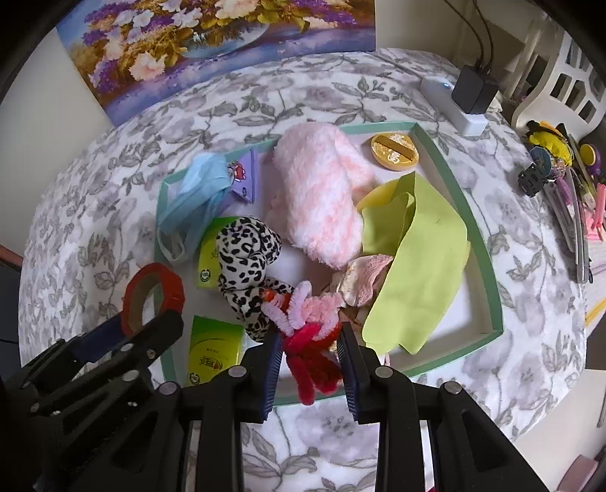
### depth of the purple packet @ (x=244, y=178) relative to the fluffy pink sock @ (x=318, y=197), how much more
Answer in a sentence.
Along the optical axis, the purple packet @ (x=244, y=178) lies beyond the fluffy pink sock @ (x=318, y=197) by 6.1 cm.

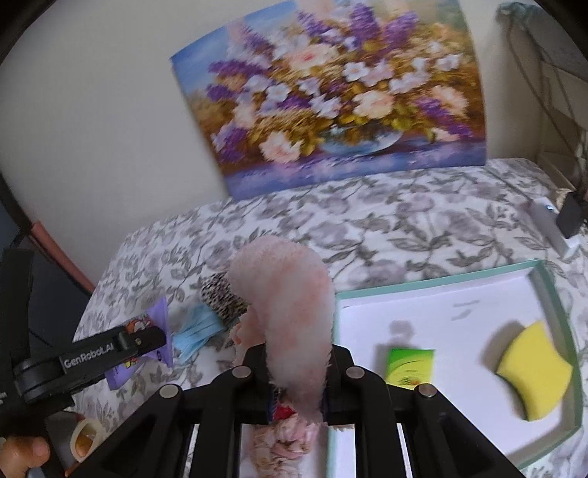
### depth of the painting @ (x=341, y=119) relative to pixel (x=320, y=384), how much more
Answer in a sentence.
Along the optical axis, the painting @ (x=341, y=119) lies beyond pixel (x=320, y=384) by 33.6 cm.

